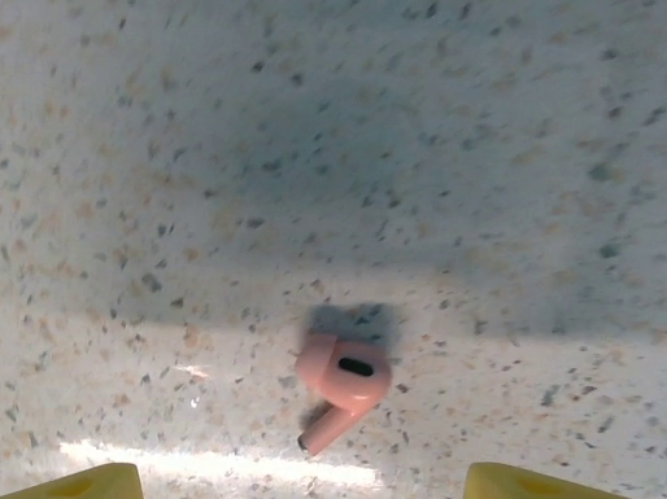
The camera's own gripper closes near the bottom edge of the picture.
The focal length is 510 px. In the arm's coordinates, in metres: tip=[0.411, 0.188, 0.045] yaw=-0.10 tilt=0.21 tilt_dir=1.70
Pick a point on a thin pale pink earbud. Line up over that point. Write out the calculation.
Thin pale pink earbud: at (351, 372)
Where the gripper would land: (307, 406)
Offset right in the image ≈ 0.010 m
Offset up in the image ≈ 0.014 m
Image right, in the arm's axes = (cos(yaw), sin(yaw)) = (cos(-0.10), sin(-0.10)) = (0.995, -0.100)
Image up, in the arm's axes = (-sin(yaw), cos(yaw)) = (0.100, 0.995)
Move = offset right * image right + offset up * image up = 0.010 * (0.995, -0.100) + 0.014 * (0.100, 0.995) = (0.011, 0.013) m
Target = tip + move = (0.411, 0.188) + (0.011, 0.013) = (0.422, 0.201) m
Length of the move = sqrt(0.011^2 + 0.013^2) = 0.017 m
Lined up before moving (within 0.02 m)? 0.017 < 0.02, so yes
